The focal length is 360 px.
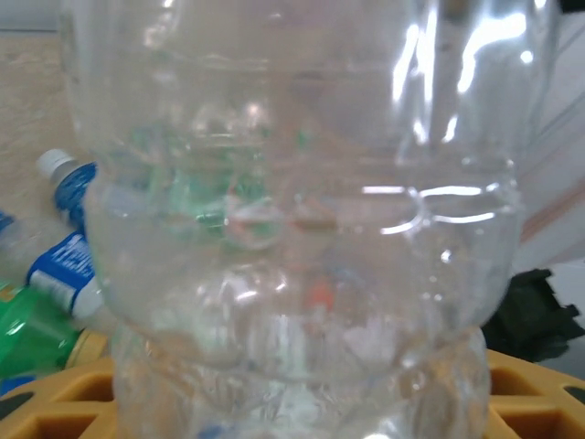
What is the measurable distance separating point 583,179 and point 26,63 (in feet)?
2.886

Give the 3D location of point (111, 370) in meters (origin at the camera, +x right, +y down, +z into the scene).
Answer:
(-0.036, 0.031, 0.072)

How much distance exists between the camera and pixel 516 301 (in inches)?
16.56

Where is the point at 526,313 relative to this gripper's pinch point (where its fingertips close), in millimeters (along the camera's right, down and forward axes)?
(275, 77, 316)

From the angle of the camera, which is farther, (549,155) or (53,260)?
(549,155)

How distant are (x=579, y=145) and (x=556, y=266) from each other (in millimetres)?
318

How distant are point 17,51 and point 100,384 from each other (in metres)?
0.576

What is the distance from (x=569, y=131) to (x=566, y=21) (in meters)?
0.171

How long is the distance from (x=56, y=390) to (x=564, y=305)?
1.561 ft

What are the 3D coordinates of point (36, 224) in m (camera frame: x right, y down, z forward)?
(-0.239, 0.007, 0.333)

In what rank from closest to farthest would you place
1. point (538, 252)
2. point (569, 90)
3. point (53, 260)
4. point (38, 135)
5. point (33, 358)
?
1. point (33, 358)
2. point (53, 260)
3. point (38, 135)
4. point (569, 90)
5. point (538, 252)

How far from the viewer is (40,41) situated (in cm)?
50.7

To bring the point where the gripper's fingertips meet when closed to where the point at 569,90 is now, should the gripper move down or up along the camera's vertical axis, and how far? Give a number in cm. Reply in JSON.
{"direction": "up", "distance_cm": 24.1}

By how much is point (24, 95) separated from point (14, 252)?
26.3cm

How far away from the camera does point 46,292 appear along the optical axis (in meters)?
0.261

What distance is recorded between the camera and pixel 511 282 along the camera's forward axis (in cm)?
43.5

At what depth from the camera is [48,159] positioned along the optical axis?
1.102ft

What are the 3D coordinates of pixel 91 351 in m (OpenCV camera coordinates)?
(-0.140, 0.096, 0.251)

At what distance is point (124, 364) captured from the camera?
0.074m

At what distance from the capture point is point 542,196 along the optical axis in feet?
2.135

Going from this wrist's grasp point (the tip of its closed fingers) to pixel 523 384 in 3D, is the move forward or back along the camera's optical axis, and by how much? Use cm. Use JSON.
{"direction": "back", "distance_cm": 3.1}

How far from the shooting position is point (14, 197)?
0.341 meters

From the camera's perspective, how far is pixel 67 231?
29.2cm

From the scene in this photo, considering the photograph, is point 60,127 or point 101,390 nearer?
point 101,390

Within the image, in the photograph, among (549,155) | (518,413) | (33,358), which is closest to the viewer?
(518,413)

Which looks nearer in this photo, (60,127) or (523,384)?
(523,384)

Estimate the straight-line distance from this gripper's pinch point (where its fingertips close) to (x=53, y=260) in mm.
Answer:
249
